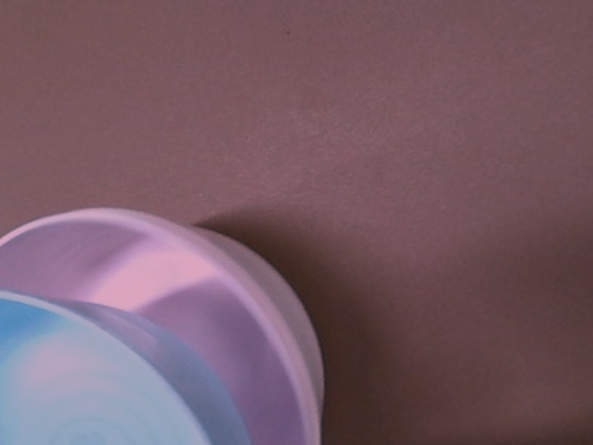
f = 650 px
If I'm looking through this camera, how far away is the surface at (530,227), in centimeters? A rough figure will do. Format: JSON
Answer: {"value_cm": 19}
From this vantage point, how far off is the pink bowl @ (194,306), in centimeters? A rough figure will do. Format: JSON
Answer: {"value_cm": 22}
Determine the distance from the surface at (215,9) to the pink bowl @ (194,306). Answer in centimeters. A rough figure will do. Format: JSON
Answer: {"value_cm": 10}
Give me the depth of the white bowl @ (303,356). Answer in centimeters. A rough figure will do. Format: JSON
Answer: {"value_cm": 21}
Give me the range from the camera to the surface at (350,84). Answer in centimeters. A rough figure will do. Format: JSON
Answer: {"value_cm": 21}
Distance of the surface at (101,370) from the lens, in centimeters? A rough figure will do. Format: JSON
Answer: {"value_cm": 18}
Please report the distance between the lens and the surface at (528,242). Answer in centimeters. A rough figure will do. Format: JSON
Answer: {"value_cm": 19}
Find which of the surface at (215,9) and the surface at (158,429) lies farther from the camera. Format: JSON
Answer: {"value": "surface at (215,9)"}
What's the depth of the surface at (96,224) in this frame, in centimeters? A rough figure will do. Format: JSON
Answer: {"value_cm": 23}
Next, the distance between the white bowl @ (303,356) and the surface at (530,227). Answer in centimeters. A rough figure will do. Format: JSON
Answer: {"value_cm": 8}
